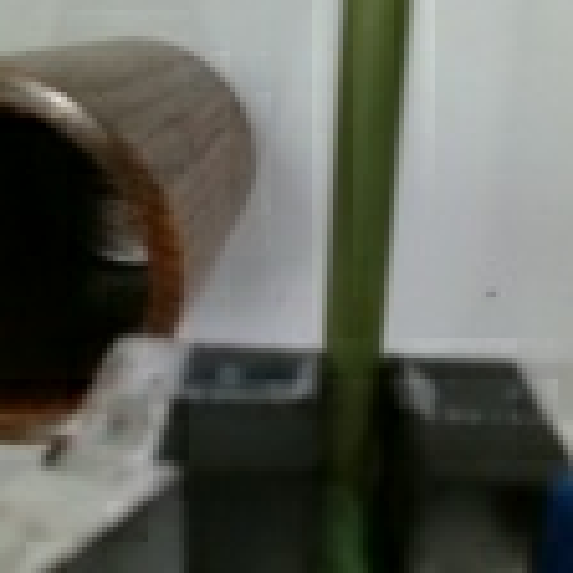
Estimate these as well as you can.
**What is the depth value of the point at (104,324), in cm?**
24.8 cm

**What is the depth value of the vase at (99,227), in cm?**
31.1 cm

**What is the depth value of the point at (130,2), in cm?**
30.3 cm

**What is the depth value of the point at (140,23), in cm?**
30.4 cm

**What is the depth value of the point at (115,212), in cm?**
31.0 cm

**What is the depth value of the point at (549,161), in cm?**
30.5 cm

